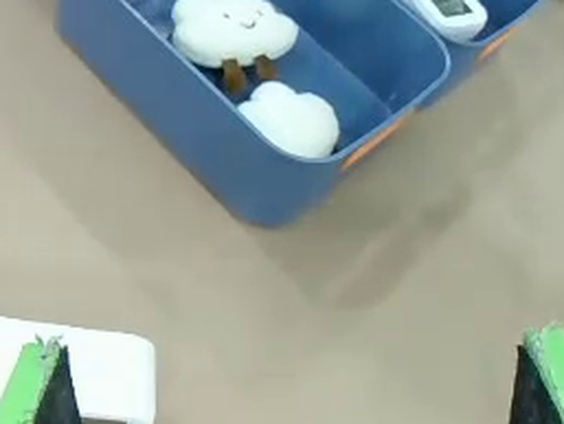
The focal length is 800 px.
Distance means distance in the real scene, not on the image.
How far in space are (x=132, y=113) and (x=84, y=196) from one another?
0.276ft

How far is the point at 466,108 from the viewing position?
2.341 ft

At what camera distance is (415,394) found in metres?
0.538

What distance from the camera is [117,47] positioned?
1.805 ft

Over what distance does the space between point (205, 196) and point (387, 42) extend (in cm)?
20.1

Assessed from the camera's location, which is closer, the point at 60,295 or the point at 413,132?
the point at 60,295

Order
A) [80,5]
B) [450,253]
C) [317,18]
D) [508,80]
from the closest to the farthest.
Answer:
[80,5] → [450,253] → [317,18] → [508,80]

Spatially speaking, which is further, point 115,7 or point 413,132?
point 413,132

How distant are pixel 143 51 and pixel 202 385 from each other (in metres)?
0.226

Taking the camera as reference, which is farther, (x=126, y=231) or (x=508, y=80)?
(x=508, y=80)

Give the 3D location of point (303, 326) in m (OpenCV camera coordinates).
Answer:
(0.015, 0.078, 0.539)

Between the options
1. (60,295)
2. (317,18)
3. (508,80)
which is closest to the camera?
(60,295)

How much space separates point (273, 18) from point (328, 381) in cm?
28.8

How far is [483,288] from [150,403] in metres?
0.305

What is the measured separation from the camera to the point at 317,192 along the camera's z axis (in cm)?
54.0

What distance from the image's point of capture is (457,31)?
2.247ft

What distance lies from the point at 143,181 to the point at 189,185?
0.034 metres

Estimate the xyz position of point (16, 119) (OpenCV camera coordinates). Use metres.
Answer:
(-0.192, -0.064, 0.551)

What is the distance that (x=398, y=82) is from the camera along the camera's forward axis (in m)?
0.646

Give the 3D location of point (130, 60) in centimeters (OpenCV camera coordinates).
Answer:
(-10.7, -10.6, 54.8)

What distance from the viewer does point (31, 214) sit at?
517mm

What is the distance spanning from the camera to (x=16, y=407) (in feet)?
0.396

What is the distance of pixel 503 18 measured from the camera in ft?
2.522
